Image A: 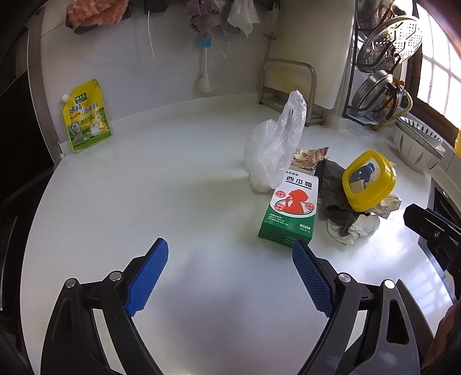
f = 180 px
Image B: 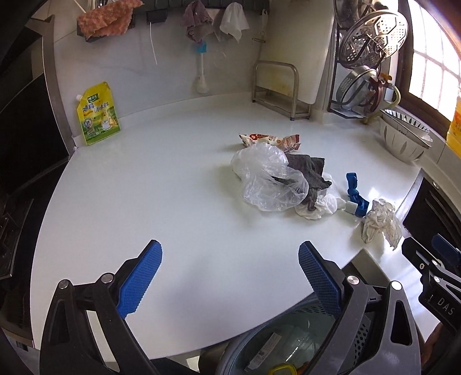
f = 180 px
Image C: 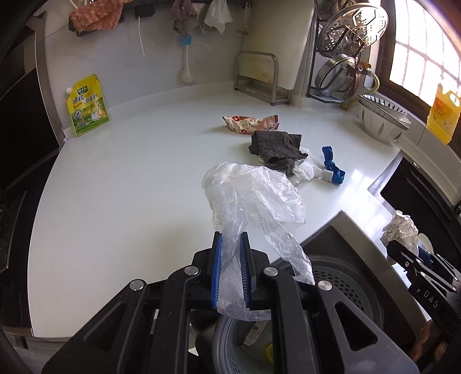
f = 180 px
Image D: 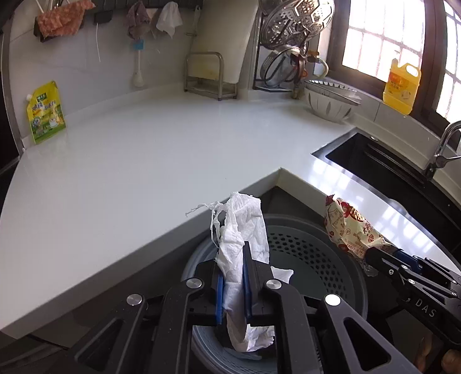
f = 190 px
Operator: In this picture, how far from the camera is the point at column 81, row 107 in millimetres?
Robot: The camera sees the point at column 81, row 107 at a depth of 449 millimeters.
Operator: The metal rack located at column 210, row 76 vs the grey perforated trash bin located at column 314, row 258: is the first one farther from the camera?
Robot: Yep
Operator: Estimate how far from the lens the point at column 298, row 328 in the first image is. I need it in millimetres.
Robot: The picture puts the point at column 298, row 328 in the first image at a depth of 108 millimeters.
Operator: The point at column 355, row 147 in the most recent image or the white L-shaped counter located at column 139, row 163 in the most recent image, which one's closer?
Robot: Of the white L-shaped counter located at column 139, row 163 in the most recent image and the point at column 355, row 147 in the most recent image, the camera is closer to the white L-shaped counter located at column 139, row 163 in the most recent image.
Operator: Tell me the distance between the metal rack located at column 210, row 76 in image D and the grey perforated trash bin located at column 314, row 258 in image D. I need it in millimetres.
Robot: The straight-line distance between the metal rack located at column 210, row 76 in image D and the grey perforated trash bin located at column 314, row 258 in image D is 616 millimeters.
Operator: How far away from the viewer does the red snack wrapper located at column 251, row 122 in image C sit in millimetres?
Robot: The picture puts the red snack wrapper located at column 251, row 122 in image C at a depth of 340 millimeters.
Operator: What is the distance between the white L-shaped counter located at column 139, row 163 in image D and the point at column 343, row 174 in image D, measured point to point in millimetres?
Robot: From the white L-shaped counter located at column 139, row 163 in image D to the point at column 343, row 174 in image D it is 346 millimeters.
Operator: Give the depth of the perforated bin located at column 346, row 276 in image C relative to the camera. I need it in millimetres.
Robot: From where the picture was taken, the perforated bin located at column 346, row 276 in image C is about 219 millimeters away.
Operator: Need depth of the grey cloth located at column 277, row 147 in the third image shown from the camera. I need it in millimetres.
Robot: Measured from the camera, the grey cloth located at column 277, row 147 in the third image shown is 269 millimeters away.
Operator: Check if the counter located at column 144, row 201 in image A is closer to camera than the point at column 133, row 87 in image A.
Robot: Yep
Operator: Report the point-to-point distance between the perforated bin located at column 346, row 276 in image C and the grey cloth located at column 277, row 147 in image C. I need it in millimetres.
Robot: The distance separating the perforated bin located at column 346, row 276 in image C and the grey cloth located at column 277, row 147 in image C is roughly 245 millimeters.
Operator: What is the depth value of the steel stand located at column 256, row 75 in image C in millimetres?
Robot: The camera sees the steel stand located at column 256, row 75 in image C at a depth of 491 millimeters.
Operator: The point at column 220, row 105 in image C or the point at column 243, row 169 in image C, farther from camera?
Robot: Given the point at column 220, row 105 in image C and the point at column 243, row 169 in image C, the farther one from the lens is the point at column 220, row 105 in image C.
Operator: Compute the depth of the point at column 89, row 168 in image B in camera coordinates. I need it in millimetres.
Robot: The point at column 89, row 168 in image B is at a depth of 310 millimeters.
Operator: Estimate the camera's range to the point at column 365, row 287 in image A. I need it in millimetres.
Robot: The point at column 365, row 287 in image A is at a depth of 61 millimeters.
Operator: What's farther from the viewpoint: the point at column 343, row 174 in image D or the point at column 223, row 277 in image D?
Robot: Of the point at column 343, row 174 in image D and the point at column 223, row 277 in image D, the more distant from the viewpoint is the point at column 343, row 174 in image D.
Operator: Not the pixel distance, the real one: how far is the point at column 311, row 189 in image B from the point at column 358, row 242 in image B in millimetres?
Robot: Going straight from the point at column 311, row 189 in image B to the point at column 358, row 242 in image B covers 96 millimeters.
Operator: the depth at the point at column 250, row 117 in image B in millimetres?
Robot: The point at column 250, row 117 in image B lies at roughly 475 millimeters from the camera.
